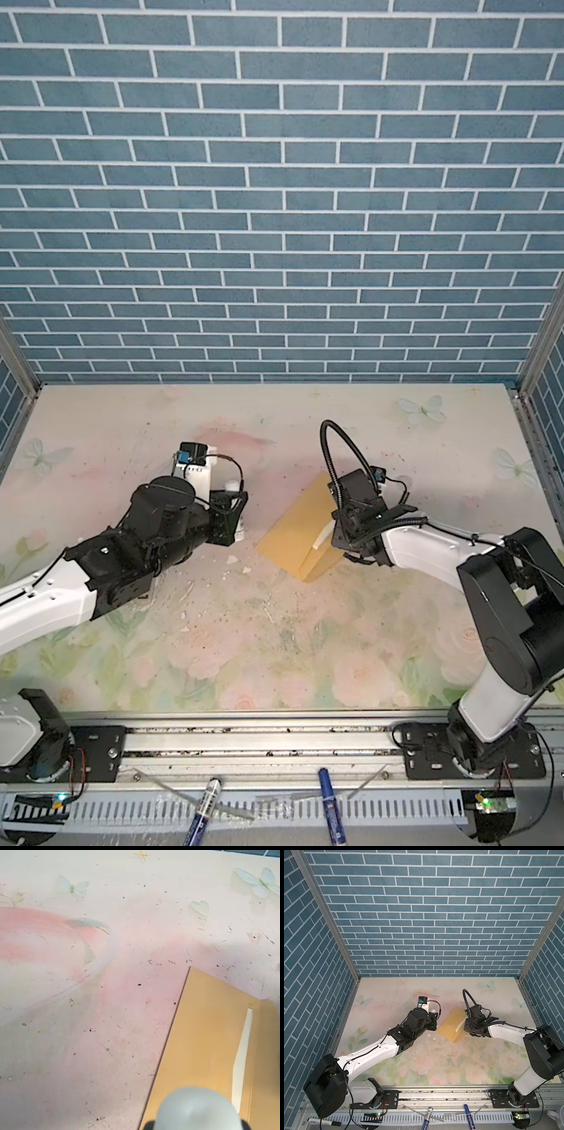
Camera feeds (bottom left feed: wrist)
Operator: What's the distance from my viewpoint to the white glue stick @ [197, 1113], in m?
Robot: 0.071 m
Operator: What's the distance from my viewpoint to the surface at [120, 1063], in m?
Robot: 0.299 m
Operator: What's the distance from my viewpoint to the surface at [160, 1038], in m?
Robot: 0.319 m
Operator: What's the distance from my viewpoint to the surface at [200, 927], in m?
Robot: 0.420 m
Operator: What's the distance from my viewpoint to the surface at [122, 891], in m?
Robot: 0.424 m
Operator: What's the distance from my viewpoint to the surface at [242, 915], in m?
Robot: 0.459 m
